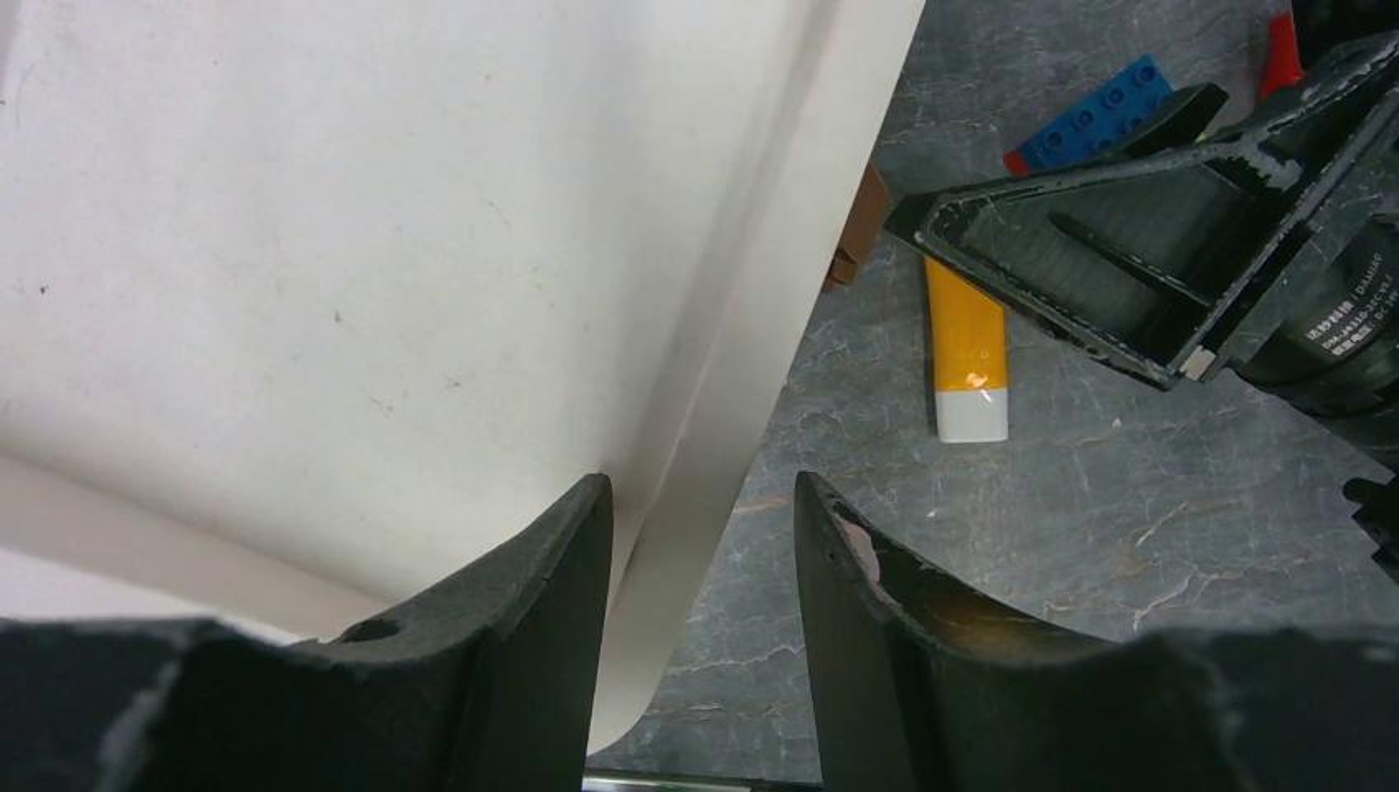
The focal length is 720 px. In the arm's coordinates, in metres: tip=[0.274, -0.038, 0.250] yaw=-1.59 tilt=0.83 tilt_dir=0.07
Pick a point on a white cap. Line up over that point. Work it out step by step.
White cap: pixel (974, 411)
Going straight down, the gripper lands at: (701, 487)
Error right in the picture ≈ 0.116 m
Error up in the picture ≈ -0.002 m
Picture right, in the arm's axes = (cos(yaw), sin(yaw)) = (cos(-1.59), sin(-1.59)) = (-0.019, -1.000)
Picture up, in the arm's axes = (-sin(yaw), cos(yaw)) = (1.000, -0.019)
Move = error right × picture right + error up × picture up = 0.116 × (-0.019, -1.000) + (-0.002) × (1.000, -0.019) = (-0.004, -0.116) m
Goal = tip + move = (0.274, -0.038) + (-0.004, -0.116) = (0.270, -0.154) m
Length of the move = √((-0.004)² + (-0.116)²) = 0.116 m
Lined up already (within 0.02 m)? 0.116 ≥ 0.02, so no
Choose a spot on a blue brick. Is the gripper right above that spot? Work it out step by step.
Blue brick: pixel (1119, 106)
Going straight down, the gripper lands at: (701, 487)
Error right in the picture ≈ 0.170 m
Error up in the picture ≈ 0.139 m
Picture right, in the arm's axes = (cos(yaw), sin(yaw)) = (cos(-1.59), sin(-1.59)) = (-0.019, -1.000)
Picture up, in the arm's axes = (-sin(yaw), cos(yaw)) = (1.000, -0.019)
Move = error right × picture right + error up × picture up = 0.170 × (-0.019, -1.000) + 0.139 × (1.000, -0.019) = (0.136, -0.173) m
Goal = tip + move = (0.274, -0.038) + (0.136, -0.173) = (0.410, -0.211) m
Length of the move = √(0.136² + (-0.173)²) = 0.220 m
Lined up (within 0.02 m)? 0.220 ≥ 0.02, so no
